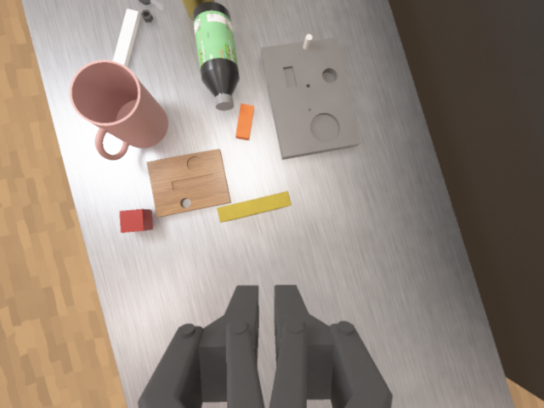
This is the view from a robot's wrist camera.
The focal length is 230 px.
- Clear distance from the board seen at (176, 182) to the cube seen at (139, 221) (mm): 11
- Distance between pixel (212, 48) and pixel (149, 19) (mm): 159
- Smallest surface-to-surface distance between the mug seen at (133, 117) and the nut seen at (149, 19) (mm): 139
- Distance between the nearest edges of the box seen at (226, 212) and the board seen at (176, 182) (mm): 12
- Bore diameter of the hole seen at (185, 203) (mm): 17
